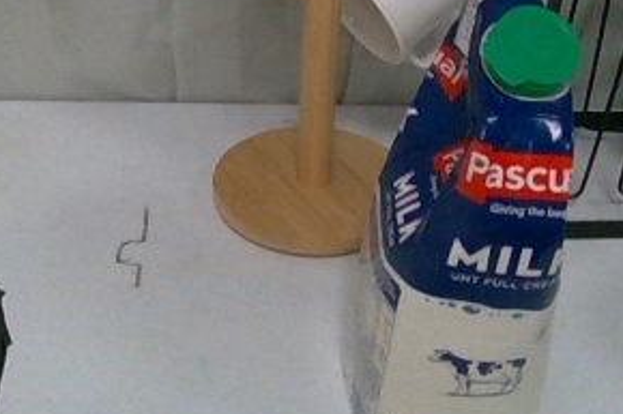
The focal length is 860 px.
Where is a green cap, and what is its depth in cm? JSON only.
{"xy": [531, 50], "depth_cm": 27.9}
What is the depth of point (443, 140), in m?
0.35
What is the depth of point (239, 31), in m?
0.59
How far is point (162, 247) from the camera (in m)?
0.50
